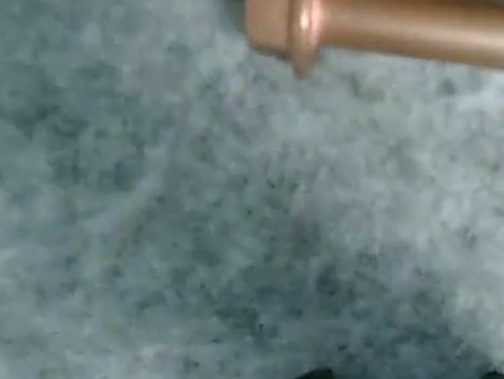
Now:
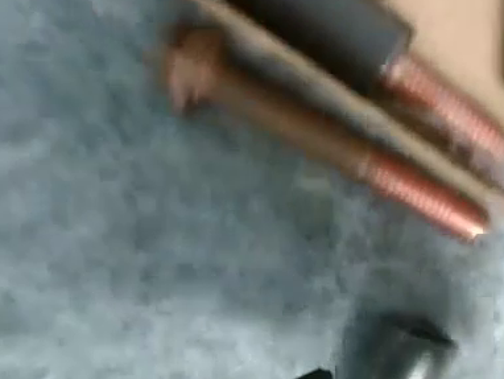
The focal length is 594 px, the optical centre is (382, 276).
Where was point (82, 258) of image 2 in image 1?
[241, 294]
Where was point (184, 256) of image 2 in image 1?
[350, 250]
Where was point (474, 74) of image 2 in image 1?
out of view
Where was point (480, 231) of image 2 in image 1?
out of view
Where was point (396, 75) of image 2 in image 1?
out of view
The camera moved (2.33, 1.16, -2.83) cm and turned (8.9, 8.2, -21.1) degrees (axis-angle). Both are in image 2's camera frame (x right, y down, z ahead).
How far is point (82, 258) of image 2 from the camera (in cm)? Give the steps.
Same point in image 1: (241, 294)
Lens distortion: small
Corrected for the turn = (241, 294) rotated by (-8.9, -8.2, 21.1) degrees = (133, 317)
Parallax in y = 317 - 258 = 59 px
Pixels from centre = 317 - 276 = 41 px
Depth = (focal length · move down - pixels from centre · move ahead) / parallax = (594 · 1.16 - 41 · (-2.83)) / 59 = (689.04 - (-116.03)) / 59 = 805.07 / 59 = 13.6 cm
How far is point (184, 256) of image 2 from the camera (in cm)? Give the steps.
Same point in image 1: (350, 250)
Lens distortion: small
Corrected for the turn = (350, 250) rotated by (-8.9, -8.2, 21.1) degrees = (260, 315)
Parallax in x = 260 - 184 = 76 px
Pixels from centre = 260 - 382 = -122 px
Depth = (focal length · move right - pixels from centre · move ahead) / parallax = (594 · 2.33 - (-122) · (-2.83)) / 76 = (1384.02 - 345.26) / 76 = 1038.76 / 76 = 13.7 cm
